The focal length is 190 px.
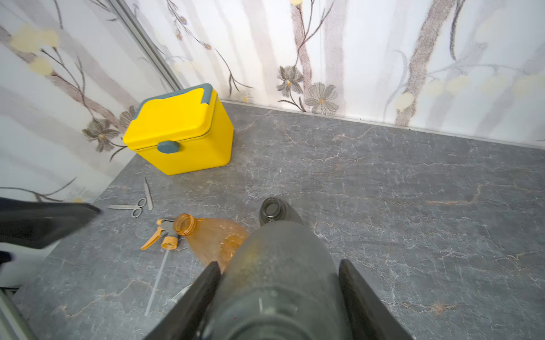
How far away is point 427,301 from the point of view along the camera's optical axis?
305mm

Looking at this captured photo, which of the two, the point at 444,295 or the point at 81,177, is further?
the point at 81,177

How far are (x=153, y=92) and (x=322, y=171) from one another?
680 mm

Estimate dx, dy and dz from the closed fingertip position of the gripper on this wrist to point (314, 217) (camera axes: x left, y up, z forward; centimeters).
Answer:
(-8.1, -5.3, 31.7)

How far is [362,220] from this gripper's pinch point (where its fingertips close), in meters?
0.345

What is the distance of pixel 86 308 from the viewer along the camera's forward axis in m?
0.419

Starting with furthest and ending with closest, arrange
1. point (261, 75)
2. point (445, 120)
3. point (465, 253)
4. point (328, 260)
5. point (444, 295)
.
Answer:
point (261, 75), point (445, 120), point (465, 253), point (444, 295), point (328, 260)

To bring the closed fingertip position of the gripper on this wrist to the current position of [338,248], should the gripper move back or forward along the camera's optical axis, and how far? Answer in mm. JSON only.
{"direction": "forward", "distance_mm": 277}

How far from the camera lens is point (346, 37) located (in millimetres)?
413

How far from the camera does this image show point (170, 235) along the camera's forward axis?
0.441 meters

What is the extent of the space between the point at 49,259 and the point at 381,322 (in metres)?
0.795

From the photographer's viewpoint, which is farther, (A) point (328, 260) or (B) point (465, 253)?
(B) point (465, 253)

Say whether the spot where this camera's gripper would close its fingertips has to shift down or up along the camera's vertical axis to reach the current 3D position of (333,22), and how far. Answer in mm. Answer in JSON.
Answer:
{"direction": "up", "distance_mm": 330}

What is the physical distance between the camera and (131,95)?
65.9 centimetres

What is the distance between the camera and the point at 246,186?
491mm

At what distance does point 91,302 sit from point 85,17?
2.209ft

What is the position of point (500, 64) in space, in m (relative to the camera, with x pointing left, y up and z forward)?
(-0.399, 0.168, 0.341)

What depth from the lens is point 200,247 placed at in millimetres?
304

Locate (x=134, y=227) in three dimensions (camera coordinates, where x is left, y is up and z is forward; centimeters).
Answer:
(36.9, -15.1, 50.0)

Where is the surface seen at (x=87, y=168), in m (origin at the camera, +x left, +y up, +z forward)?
(0.589, -0.010, 0.599)

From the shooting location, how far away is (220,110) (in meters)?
0.512

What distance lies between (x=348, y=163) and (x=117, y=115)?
0.737 meters

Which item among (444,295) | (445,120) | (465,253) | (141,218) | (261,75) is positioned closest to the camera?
(444,295)

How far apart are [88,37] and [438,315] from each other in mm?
977

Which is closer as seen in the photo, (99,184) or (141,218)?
(141,218)

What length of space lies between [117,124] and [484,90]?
0.979 meters

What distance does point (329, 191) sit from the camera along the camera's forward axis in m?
0.435
